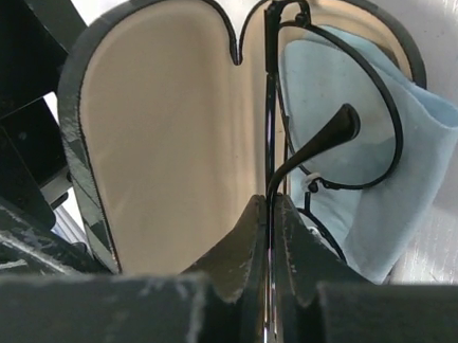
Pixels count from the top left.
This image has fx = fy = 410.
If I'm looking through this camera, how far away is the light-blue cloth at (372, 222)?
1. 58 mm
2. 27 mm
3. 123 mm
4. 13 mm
3. 123 mm
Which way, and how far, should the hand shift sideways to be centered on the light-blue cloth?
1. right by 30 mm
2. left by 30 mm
1. right by 30 mm
